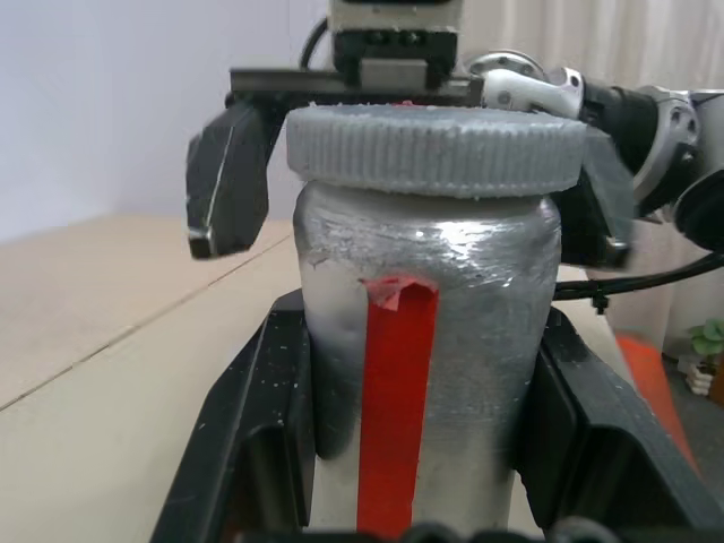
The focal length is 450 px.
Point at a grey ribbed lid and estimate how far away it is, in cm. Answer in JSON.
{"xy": [437, 146], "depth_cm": 5.4}
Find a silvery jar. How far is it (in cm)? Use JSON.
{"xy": [454, 339], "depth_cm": 6.1}
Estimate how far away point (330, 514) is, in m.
0.081
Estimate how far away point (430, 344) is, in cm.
6.0
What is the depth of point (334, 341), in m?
0.067
